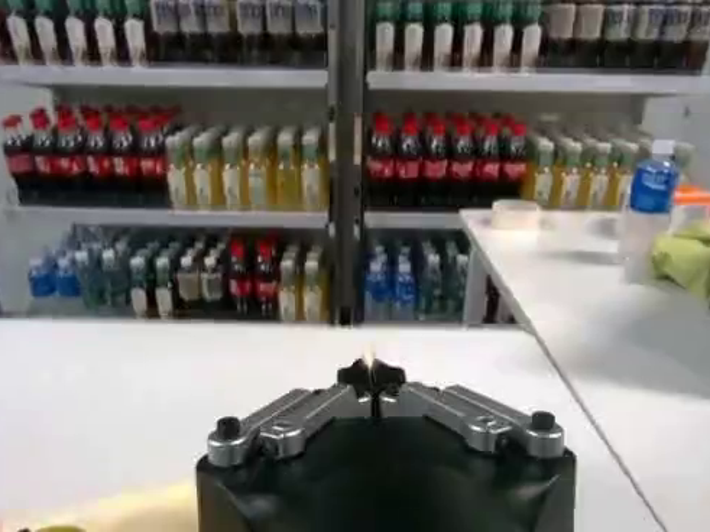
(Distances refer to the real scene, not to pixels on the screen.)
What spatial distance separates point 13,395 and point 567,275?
746 mm

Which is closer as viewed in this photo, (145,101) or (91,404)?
(91,404)

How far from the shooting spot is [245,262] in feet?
4.50

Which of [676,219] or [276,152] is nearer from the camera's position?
[676,219]

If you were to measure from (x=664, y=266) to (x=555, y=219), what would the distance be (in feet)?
1.18

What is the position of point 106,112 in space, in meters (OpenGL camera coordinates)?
(-0.739, 0.457, -1.428)

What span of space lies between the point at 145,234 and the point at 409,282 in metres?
0.86

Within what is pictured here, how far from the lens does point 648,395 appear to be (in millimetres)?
469

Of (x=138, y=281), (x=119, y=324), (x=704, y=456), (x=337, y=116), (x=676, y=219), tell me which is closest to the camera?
(x=704, y=456)

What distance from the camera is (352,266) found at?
1.30 metres

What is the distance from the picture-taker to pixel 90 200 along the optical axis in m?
1.32

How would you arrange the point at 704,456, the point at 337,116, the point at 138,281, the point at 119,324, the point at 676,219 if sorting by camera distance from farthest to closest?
the point at 138,281, the point at 337,116, the point at 676,219, the point at 119,324, the point at 704,456

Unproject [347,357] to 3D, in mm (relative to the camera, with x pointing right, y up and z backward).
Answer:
(-8, -100, -521)

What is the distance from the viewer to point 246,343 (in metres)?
0.54

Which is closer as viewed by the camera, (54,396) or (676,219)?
(54,396)

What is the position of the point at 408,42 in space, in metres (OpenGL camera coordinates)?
(0.134, 0.559, -1.207)

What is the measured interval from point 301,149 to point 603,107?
973mm

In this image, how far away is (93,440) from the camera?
39.7cm

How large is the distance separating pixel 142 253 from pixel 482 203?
993 mm

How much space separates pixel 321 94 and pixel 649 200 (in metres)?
1.05

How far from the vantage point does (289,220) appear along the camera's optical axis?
1.30m

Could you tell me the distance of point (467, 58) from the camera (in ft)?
3.98

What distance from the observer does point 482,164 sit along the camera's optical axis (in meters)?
1.27
